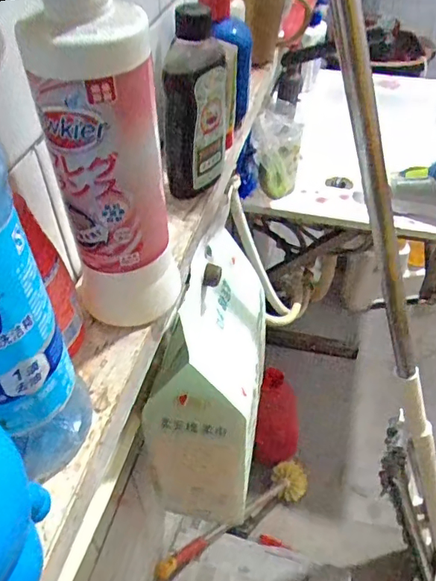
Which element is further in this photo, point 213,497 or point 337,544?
point 337,544

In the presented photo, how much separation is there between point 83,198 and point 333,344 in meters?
1.009

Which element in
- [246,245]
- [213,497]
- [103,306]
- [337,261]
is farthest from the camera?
[337,261]

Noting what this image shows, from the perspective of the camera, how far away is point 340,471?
1238 millimetres

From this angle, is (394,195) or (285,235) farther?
(285,235)

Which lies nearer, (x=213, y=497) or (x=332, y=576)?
(x=213, y=497)

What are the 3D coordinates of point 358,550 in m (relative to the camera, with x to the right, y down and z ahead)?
(0.320, 0.592, 1.143)

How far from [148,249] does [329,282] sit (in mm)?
1331

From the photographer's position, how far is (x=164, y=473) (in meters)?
0.532

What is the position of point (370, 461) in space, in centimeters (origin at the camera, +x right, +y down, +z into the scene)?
(38.0, 42.8, 125.5)

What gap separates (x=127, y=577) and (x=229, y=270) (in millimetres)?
610

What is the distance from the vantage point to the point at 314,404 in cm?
122.9

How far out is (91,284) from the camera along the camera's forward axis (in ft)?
1.118

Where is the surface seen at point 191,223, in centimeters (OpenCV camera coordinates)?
(-2.3, -5.7, 41.9)

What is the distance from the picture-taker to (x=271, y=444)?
1.194 meters

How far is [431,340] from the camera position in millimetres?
1512

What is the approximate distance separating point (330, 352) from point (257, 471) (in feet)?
1.074

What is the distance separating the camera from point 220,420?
18.01 inches

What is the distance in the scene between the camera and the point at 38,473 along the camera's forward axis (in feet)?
0.901

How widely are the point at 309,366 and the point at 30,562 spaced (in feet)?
3.383

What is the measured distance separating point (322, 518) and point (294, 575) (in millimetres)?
313

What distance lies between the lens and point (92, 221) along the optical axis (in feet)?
0.924

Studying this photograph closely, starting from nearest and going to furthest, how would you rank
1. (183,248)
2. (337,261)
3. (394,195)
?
(183,248) < (394,195) < (337,261)
